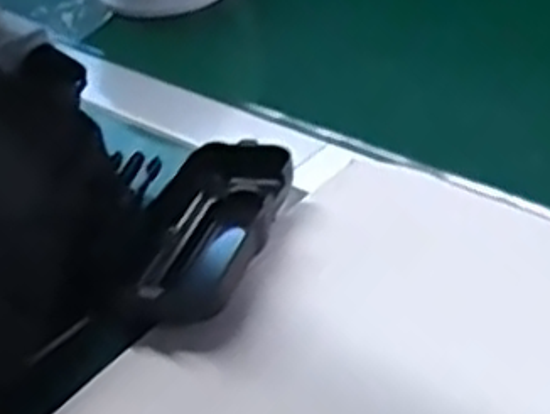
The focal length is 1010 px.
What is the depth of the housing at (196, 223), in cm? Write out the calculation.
Edge pixels: (247, 141), (160, 324)
Real span: about 8.8 cm
Apparent span = sqrt((247 - 160)^2 + (324 - 141)^2) = 203 px
Distance from the camera = focal length * real span / apparent span = 1010 * 8.8 / 203 = 43.8 cm
